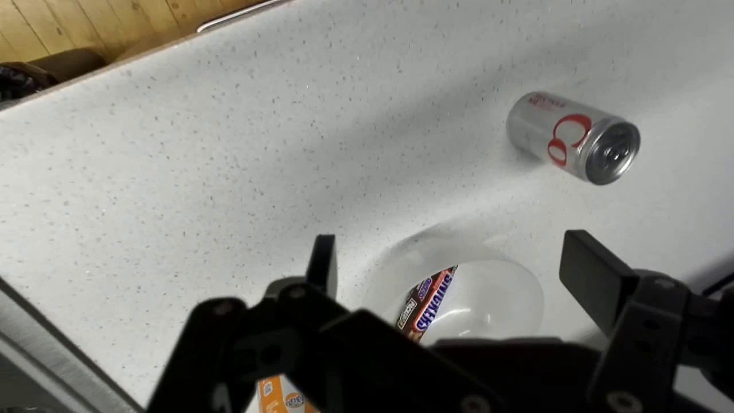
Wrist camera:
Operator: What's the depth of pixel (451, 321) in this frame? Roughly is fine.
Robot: Around 51 centimetres.
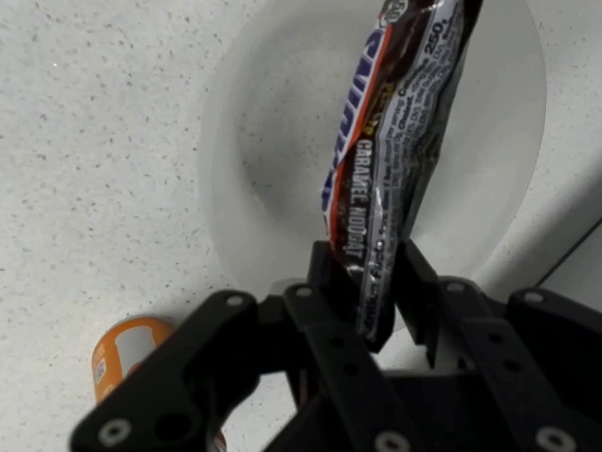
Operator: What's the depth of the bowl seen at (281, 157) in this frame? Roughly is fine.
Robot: Around 29 centimetres.
